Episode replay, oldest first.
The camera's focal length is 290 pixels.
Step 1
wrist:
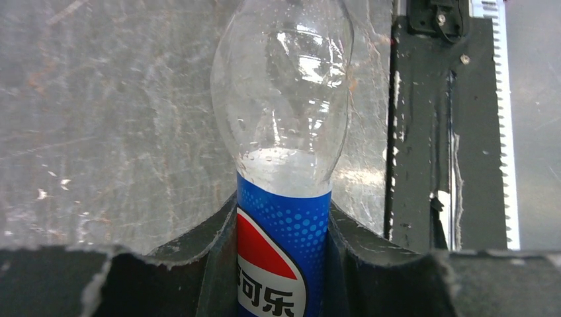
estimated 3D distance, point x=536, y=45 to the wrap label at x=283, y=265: 0.411m.
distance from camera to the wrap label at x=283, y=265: 0.096m.
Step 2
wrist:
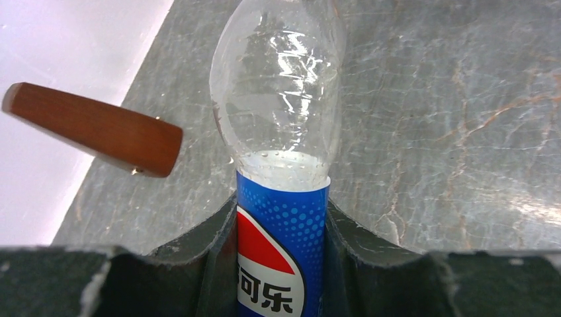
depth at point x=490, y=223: 0.237m.
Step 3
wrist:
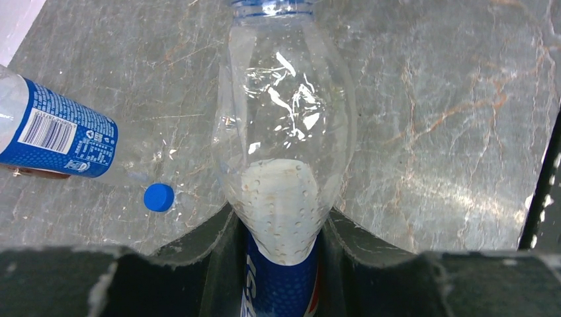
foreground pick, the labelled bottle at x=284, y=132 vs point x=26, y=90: The labelled bottle at x=284, y=132.
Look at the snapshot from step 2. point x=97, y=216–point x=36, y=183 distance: 0.150m.
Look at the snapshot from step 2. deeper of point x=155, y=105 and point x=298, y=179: Point x=155, y=105.
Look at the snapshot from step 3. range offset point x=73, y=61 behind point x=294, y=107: 0.328m.
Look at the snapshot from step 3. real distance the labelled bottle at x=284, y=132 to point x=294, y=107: 0.008m.
